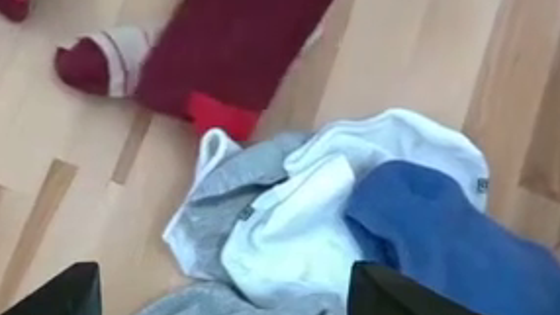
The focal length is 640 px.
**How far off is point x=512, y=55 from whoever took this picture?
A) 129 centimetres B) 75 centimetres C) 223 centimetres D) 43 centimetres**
D)

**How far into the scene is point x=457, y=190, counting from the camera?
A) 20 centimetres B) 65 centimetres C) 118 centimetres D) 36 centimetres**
D)

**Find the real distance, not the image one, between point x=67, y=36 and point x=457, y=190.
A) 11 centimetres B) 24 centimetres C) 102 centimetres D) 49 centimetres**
B)

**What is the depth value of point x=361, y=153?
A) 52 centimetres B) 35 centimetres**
B)

